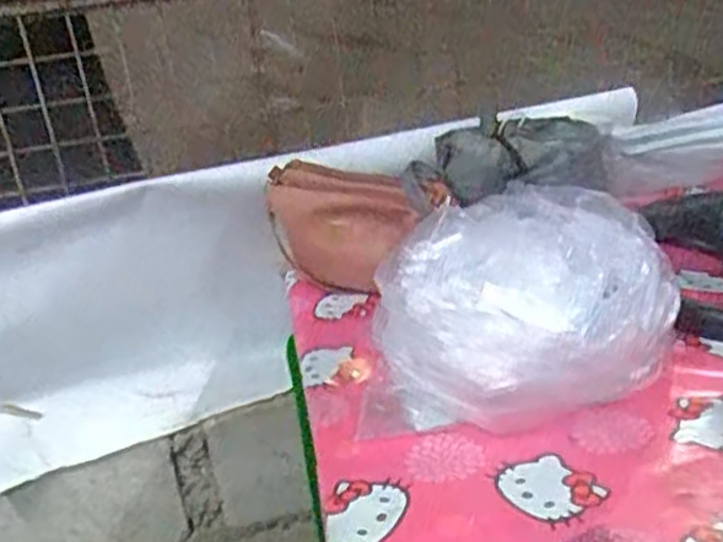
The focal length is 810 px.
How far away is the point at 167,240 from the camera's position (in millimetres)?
1068

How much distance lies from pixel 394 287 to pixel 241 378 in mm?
470

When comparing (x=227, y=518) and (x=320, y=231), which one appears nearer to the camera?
(x=320, y=231)

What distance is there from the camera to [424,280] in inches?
30.40

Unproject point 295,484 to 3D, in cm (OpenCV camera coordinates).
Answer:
(-10.0, 32.4, 123.4)

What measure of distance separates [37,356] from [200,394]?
22.4 centimetres

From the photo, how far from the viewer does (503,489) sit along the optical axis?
25.52 inches

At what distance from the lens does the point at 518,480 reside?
2.138ft

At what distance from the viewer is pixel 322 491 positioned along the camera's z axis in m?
0.683

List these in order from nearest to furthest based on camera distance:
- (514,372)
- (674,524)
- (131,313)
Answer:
(674,524), (514,372), (131,313)

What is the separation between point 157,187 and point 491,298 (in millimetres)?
480

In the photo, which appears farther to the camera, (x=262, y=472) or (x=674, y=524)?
(x=262, y=472)

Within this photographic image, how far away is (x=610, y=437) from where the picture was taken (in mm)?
690

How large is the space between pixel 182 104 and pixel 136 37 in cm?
15.4

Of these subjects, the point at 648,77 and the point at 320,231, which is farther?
the point at 648,77

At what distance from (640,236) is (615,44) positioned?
0.751m

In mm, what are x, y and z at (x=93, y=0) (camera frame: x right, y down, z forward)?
(-322, -326, 990)

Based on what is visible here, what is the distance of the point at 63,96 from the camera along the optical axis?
40.53 inches

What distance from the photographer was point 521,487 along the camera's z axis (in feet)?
2.113

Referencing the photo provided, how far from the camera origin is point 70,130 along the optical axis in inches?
41.25

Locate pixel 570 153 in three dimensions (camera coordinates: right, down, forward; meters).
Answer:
(0.247, -0.139, 0.954)

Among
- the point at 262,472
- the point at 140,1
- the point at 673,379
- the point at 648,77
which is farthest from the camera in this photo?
the point at 648,77

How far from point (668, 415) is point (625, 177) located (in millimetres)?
561
